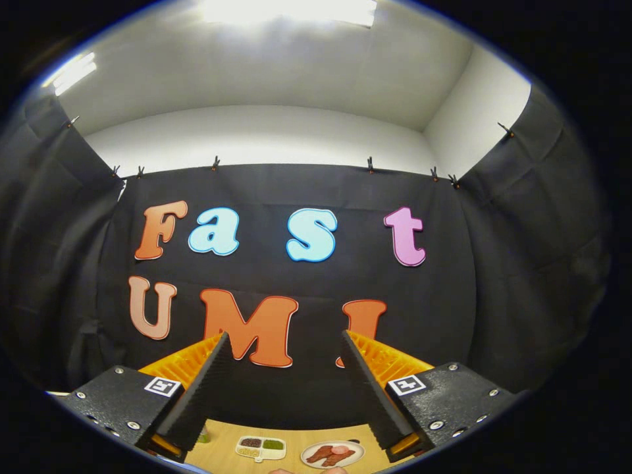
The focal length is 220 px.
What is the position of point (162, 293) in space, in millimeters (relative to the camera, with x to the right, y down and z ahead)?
(-614, 264, 687)

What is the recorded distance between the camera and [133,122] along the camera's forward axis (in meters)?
1.55

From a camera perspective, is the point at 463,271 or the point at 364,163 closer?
the point at 463,271

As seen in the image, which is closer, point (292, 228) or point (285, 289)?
point (285, 289)

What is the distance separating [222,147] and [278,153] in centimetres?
49.8

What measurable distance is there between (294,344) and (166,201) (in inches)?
37.59

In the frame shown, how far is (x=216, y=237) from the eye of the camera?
0.77 metres

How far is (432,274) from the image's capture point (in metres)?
0.74

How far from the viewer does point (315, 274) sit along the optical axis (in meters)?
0.71

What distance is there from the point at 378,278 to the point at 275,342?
43.5 cm

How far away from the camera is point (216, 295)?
68.2 cm

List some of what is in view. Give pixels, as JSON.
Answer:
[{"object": "compartment tray", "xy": [259, 447]}, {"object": "desk", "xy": [217, 450]}]

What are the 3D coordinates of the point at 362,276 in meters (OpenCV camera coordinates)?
(0.162, 0.155, 0.721)

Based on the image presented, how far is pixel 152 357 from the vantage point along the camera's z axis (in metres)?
0.61

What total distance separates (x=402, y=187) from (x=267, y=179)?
0.60 m

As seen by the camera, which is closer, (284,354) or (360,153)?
(284,354)

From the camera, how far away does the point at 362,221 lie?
0.81 metres

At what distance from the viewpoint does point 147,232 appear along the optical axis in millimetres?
798
